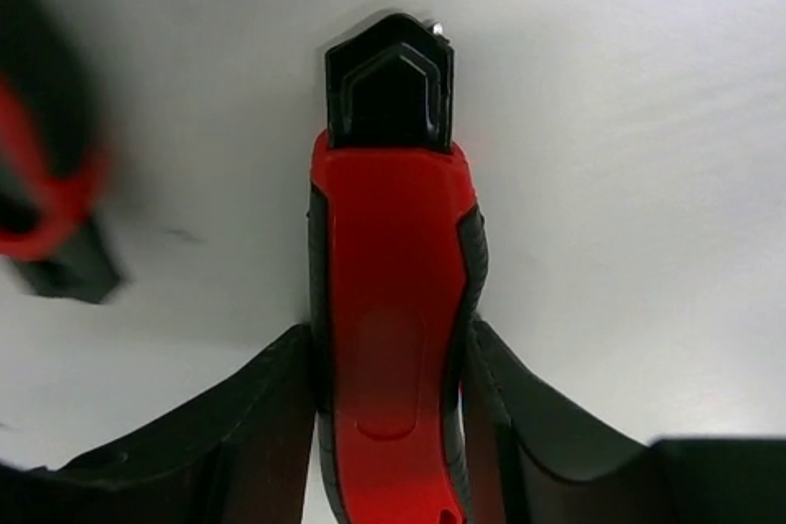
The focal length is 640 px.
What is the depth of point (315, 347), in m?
0.135
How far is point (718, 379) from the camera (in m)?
0.166
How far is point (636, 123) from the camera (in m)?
0.113
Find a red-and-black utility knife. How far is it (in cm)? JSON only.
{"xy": [388, 307], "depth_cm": 12.5}
